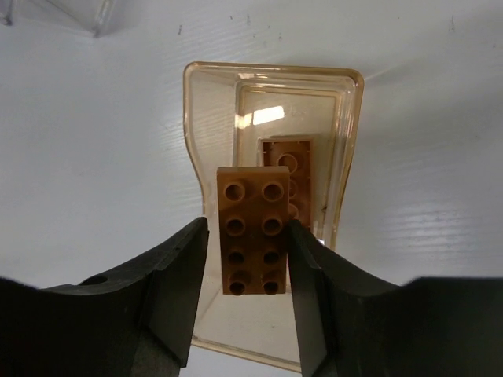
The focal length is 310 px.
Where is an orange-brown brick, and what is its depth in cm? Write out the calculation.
Position in the image: (254, 197)
Edges: (219, 230), (281, 230)
Apparent span = 281 − 219 = 62 px
Physical span ≈ 2.8 cm
Distance = focal length × physical span / apparent span = 310 × 2.8 / 62 = 14.0 cm
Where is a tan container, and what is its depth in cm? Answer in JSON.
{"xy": [196, 118], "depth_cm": 21.4}
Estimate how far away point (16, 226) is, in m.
0.286
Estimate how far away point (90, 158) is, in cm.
24.5
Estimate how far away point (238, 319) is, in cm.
25.1
